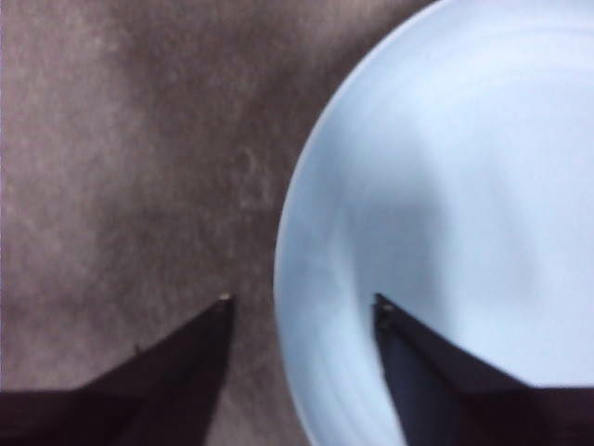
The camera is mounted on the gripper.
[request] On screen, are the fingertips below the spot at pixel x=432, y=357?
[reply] No
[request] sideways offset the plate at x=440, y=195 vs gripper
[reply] Right: 4.8 centimeters
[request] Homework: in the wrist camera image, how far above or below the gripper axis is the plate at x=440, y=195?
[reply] Up: 2.9 centimeters
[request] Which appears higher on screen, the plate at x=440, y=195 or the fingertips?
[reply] The plate at x=440, y=195
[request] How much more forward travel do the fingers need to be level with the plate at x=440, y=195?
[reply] 2.8 centimeters
